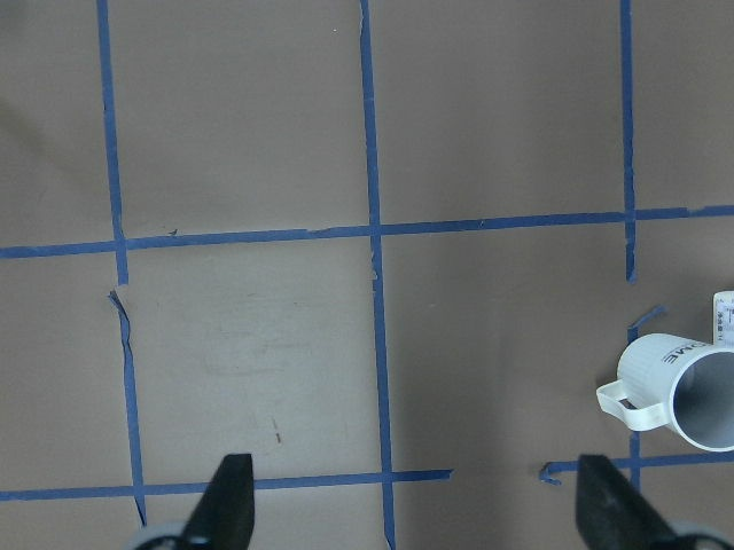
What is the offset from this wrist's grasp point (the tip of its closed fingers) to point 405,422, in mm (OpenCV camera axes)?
(22, 83, 352)

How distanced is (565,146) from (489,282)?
14.6 centimetres

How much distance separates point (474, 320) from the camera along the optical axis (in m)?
0.507

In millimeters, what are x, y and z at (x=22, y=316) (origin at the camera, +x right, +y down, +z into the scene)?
(-330, 38, 504)

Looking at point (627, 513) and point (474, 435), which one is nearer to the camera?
point (627, 513)

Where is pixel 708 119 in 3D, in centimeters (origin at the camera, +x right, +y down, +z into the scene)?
(31.7, -14.8, 49.7)

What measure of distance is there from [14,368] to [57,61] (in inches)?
11.52

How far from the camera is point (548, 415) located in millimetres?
513

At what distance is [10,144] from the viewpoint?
0.495 m

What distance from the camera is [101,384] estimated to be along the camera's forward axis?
509mm

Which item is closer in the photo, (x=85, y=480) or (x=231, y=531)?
(x=231, y=531)

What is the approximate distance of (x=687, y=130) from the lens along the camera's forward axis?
497 mm

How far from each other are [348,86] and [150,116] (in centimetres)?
18.5

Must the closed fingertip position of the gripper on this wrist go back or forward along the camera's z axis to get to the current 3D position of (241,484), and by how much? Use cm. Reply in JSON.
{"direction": "back", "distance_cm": 2.8}

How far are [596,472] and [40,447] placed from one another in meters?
0.546

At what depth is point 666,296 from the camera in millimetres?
507

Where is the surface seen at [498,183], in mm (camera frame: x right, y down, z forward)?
(120, -88, 499)

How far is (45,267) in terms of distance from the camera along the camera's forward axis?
502 mm

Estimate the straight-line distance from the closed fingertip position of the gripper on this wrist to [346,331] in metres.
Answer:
0.349

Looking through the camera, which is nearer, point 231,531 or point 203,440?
point 231,531

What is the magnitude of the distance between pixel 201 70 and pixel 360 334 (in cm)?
28.7

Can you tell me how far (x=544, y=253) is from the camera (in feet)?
1.652

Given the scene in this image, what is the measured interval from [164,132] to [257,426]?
292 mm

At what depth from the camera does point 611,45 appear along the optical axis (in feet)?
1.615

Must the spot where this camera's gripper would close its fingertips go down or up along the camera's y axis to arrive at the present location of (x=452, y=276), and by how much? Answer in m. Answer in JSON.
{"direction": "up", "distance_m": 0.058}
